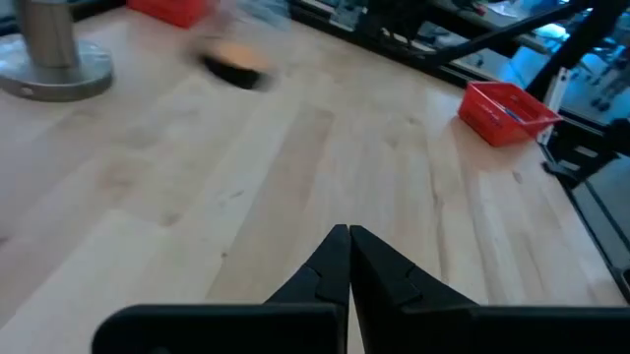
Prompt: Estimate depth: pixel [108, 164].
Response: About 0.267 m.

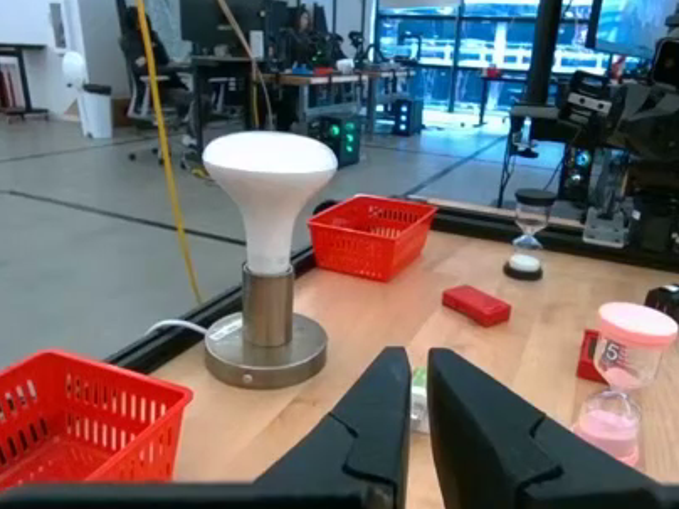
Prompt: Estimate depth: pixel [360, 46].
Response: About 4.910 m.

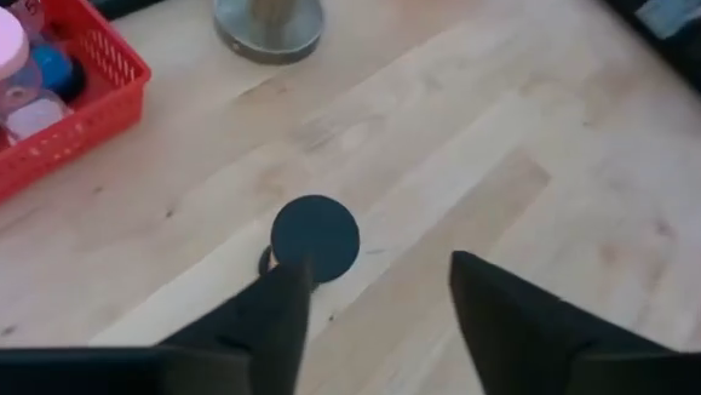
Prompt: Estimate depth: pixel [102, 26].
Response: About 0.254 m.

